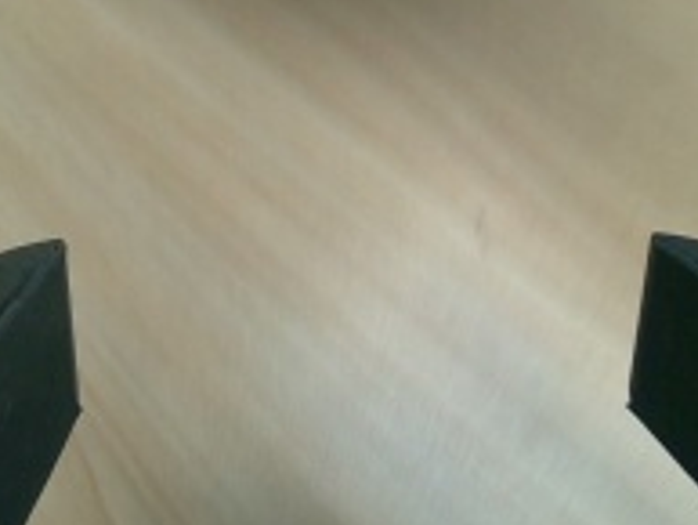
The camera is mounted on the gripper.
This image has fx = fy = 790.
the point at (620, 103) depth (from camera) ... 193 millimeters.
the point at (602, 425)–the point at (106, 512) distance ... 93 millimeters.
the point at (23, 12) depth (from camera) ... 165 millimeters.
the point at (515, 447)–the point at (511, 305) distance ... 28 millimeters.
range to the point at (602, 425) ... 156 millimeters.
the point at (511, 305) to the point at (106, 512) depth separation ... 36 millimeters.
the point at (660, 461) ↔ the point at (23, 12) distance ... 160 millimeters.
